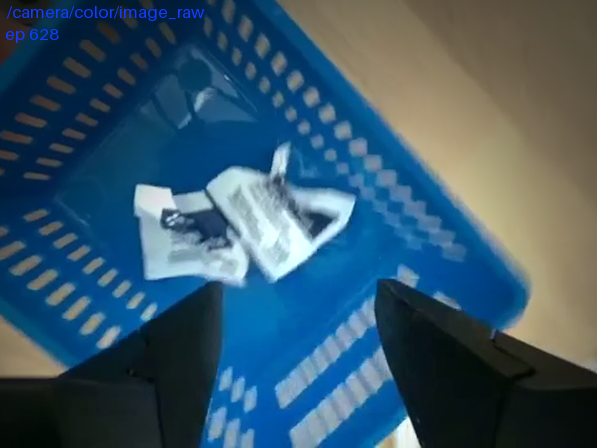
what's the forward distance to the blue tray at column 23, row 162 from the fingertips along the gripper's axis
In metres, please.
Approximately 0.035 meters.

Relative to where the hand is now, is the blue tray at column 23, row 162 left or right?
Left.

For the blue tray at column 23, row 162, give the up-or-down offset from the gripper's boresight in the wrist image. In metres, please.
Up 0.029 meters.

